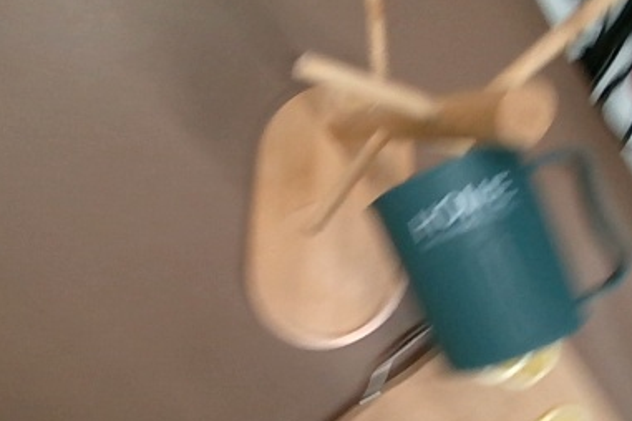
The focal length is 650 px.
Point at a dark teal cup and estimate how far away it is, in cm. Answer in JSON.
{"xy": [465, 222], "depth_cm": 28.8}
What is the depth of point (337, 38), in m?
0.514
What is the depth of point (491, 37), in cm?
54.4
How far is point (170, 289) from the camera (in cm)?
52.9
